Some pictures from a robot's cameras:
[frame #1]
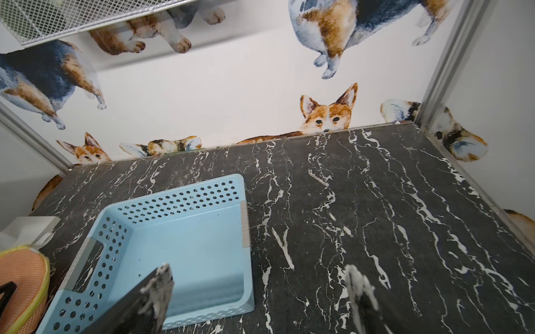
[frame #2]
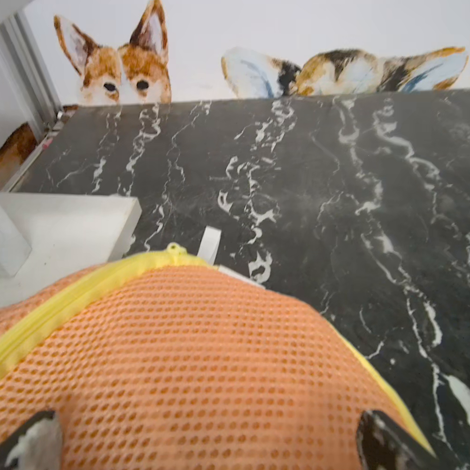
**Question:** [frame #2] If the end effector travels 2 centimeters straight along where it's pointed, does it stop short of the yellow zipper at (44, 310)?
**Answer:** Yes.

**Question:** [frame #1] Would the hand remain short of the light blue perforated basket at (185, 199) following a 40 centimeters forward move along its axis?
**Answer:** No.

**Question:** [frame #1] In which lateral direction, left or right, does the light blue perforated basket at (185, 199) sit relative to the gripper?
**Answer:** left

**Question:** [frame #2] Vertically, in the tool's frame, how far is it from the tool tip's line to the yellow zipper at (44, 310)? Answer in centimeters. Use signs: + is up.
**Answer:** 1.4

